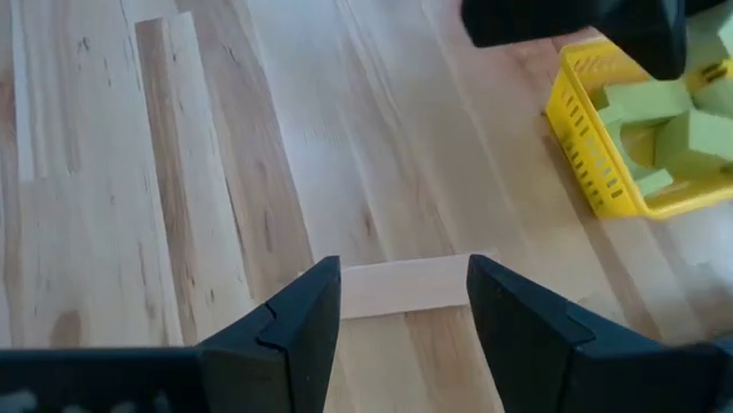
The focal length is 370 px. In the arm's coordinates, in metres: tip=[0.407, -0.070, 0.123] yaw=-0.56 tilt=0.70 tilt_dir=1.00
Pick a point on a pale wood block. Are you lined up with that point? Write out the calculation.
Pale wood block: at (403, 282)
Going straight down, the gripper lands at: (388, 307)
Offset right in the picture ≈ 0.011 m
Offset up in the picture ≈ 0.015 m
Picture right, in the arm's axes = (cos(yaw), sin(yaw)) = (cos(-0.56), sin(-0.56)) = (0.847, -0.531)
Picture up, in the arm's axes = (-sin(yaw), cos(yaw)) = (0.531, 0.847)
Move = offset right * picture right + offset up * picture up = 0.011 * (0.847, -0.531) + 0.015 * (0.531, 0.847) = (0.017, 0.007) m
Goal = tip + move = (0.407, -0.070) + (0.017, 0.007) = (0.424, -0.063) m
Length of the move = sqrt(0.017^2 + 0.007^2) = 0.018 m
Lined up (within 0.02 m)? 0.018 < 0.02, so yes
